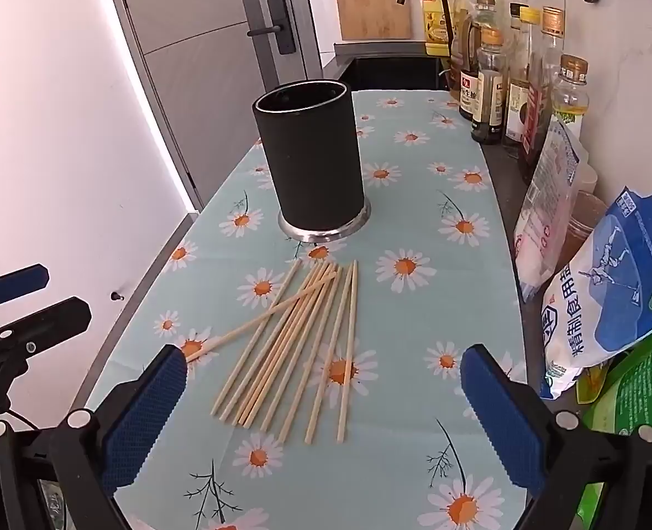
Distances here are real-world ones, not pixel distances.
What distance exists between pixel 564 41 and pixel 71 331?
567 millimetres

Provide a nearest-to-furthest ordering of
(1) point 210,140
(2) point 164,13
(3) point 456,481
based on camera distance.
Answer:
(3) point 456,481
(2) point 164,13
(1) point 210,140

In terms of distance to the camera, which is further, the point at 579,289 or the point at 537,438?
the point at 579,289

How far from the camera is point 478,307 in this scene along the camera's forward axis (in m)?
0.30

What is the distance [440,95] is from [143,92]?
4.838ft

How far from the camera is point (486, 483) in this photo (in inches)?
7.67

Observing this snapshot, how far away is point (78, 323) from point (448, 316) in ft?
0.97

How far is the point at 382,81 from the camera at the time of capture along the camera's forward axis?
107.8 cm

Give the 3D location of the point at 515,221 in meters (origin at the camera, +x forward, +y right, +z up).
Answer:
(0.376, 0.238, 0.053)

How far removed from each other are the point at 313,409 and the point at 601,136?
420 mm

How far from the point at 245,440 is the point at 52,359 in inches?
56.12

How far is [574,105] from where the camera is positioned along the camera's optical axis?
0.27 meters

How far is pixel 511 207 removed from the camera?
1.295 ft

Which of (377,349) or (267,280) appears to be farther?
(267,280)

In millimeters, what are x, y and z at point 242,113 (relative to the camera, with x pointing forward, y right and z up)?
(1433, -388, 703)

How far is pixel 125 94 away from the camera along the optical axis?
1.33 meters

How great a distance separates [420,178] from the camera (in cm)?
46.4

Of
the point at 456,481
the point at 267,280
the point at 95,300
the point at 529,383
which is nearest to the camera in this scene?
the point at 456,481

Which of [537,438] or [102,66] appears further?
[102,66]

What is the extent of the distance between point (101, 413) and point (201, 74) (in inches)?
63.61

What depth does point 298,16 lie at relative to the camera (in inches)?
40.84

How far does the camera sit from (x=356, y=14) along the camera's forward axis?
37.89 inches

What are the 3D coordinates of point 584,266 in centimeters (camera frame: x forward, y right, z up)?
(21.6, 21.0, -0.3)
